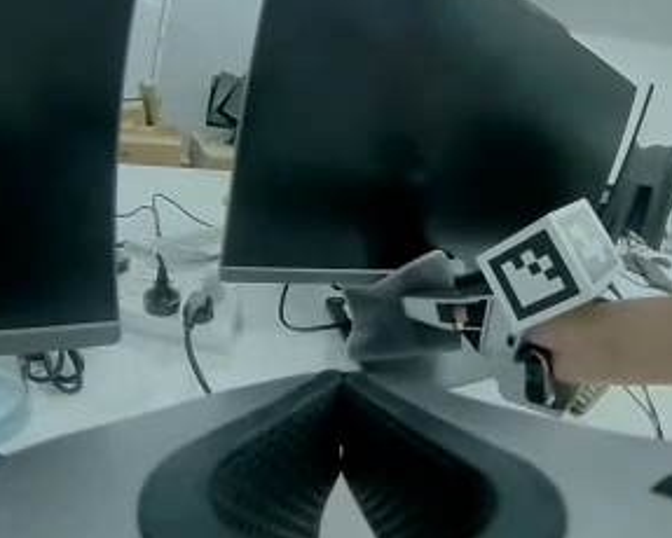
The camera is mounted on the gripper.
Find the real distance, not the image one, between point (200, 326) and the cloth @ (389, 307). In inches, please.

about 8in

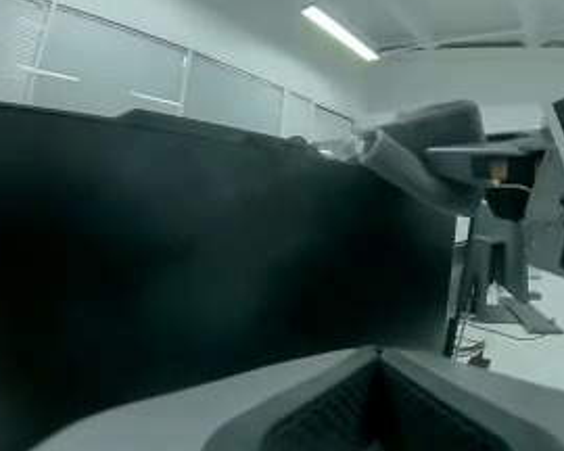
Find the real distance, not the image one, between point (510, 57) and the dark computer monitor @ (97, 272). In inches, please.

about 185in

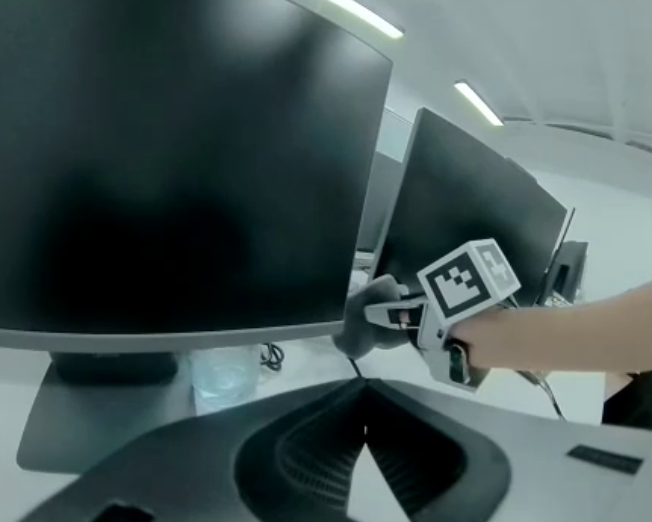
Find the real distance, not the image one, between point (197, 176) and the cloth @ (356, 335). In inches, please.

about 11in

